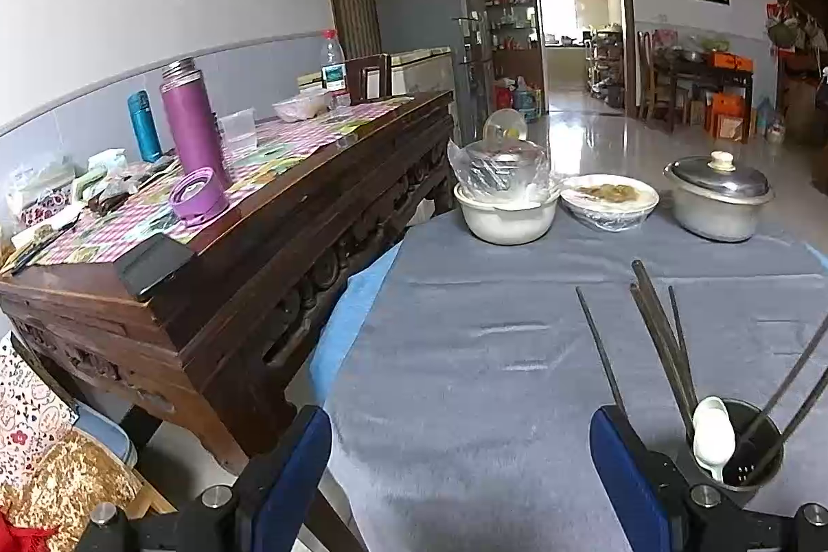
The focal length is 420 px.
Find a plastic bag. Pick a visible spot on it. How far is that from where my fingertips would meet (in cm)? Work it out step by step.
Where the fingertips would meet: pixel (457, 410), depth ≈ 13.1 cm
Plastic bag: pixel (502, 171), depth ≈ 63.2 cm
Ahead = object depth - fingertip depth = 63.2 - 13.1 = 50.1 cm
Right of the fingertips ≈ 6.9 cm
Down from the fingertips ≈ -23.5 cm
Distance = sqrt(ahead^2 + right^2 + down^2) = sqrt(50.1^2 + 6.9^2 + (-23.5)^2) = 55.8 cm
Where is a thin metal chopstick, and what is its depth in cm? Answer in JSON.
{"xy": [788, 382], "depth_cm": 23.9}
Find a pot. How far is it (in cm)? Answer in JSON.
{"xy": [719, 200], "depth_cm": 59.5}
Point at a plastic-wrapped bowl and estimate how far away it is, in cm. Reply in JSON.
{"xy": [605, 215], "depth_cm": 70.9}
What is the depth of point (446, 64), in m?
2.376
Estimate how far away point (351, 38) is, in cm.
238.2
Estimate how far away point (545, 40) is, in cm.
411.1
